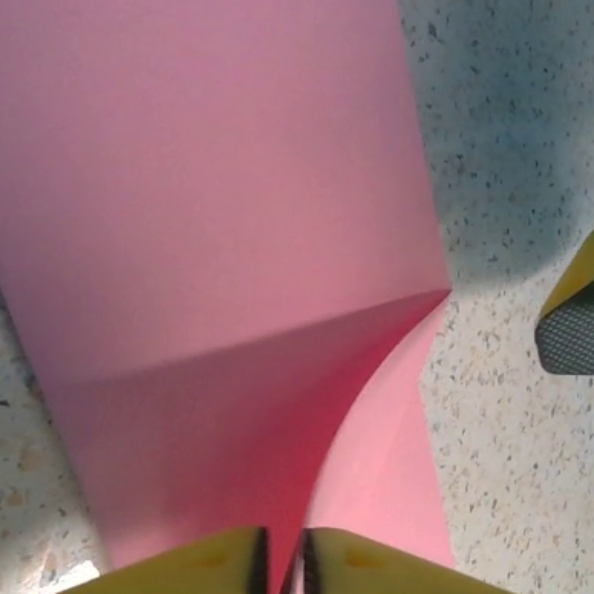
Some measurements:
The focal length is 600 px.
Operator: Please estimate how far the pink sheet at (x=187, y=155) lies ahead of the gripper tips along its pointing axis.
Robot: 0.055m.
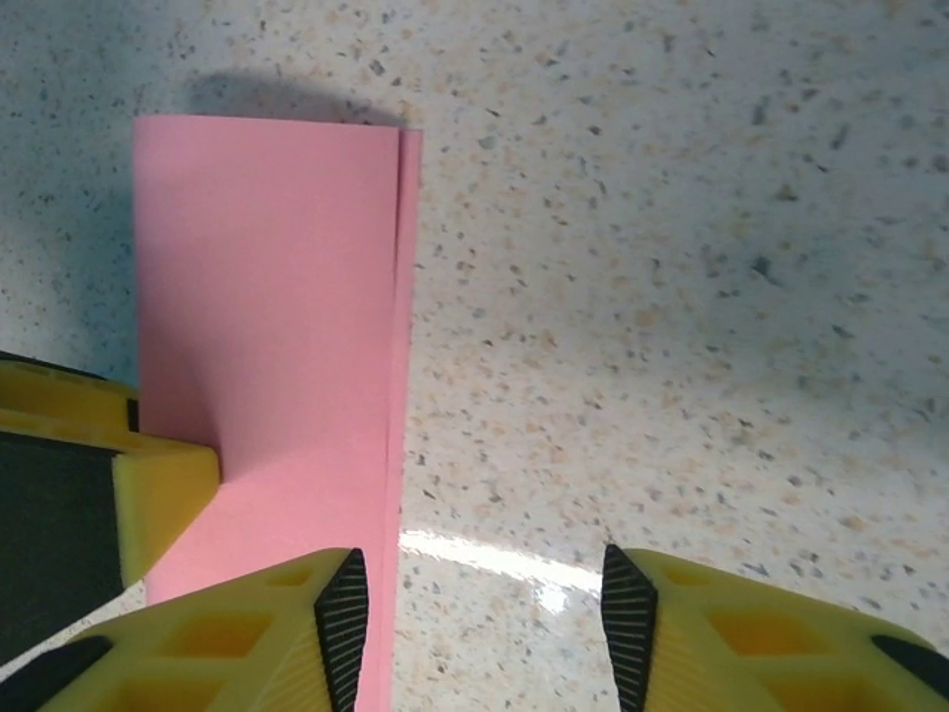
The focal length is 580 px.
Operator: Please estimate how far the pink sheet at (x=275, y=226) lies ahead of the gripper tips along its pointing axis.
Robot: 0.096m.
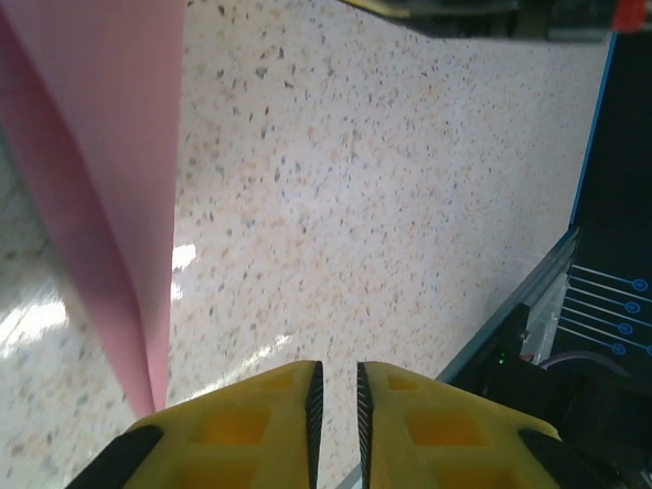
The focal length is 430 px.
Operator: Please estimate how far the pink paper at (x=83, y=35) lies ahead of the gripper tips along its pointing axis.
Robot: 0.034m.
